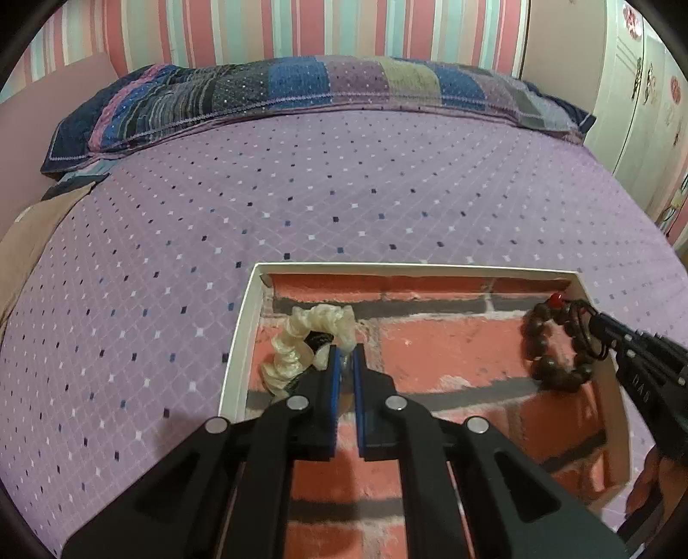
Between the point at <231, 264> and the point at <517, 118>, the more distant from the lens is the point at <517, 118>.
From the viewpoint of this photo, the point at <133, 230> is 0.301 m away.
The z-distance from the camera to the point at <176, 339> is 0.203 m.
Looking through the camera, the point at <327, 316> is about 0.152 m away.
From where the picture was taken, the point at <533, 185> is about 0.388 m away.
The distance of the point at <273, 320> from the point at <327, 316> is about 0.080 m.
